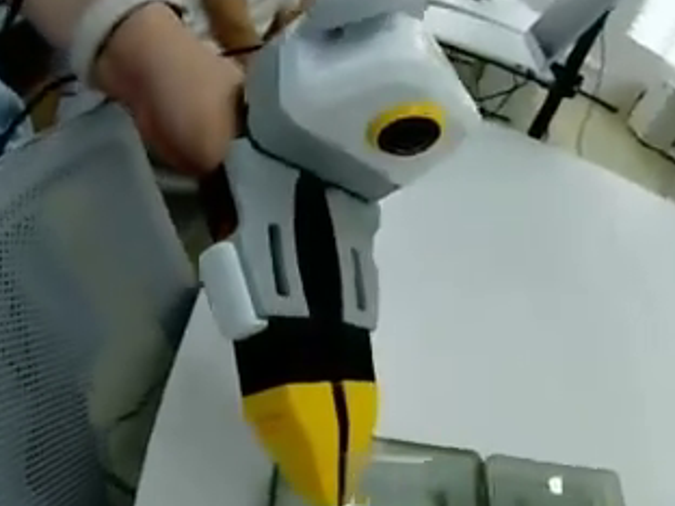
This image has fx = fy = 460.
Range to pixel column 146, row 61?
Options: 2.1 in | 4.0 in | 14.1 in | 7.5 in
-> 7.5 in
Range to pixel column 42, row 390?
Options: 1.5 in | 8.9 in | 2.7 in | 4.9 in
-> 8.9 in
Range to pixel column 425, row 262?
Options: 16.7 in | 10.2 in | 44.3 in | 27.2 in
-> 16.7 in
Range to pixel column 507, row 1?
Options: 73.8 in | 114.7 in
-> 114.7 in
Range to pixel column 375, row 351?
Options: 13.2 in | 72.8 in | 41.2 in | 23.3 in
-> 13.2 in
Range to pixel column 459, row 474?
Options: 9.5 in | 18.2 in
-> 9.5 in
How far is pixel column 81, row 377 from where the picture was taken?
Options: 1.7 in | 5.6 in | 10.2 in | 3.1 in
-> 10.2 in
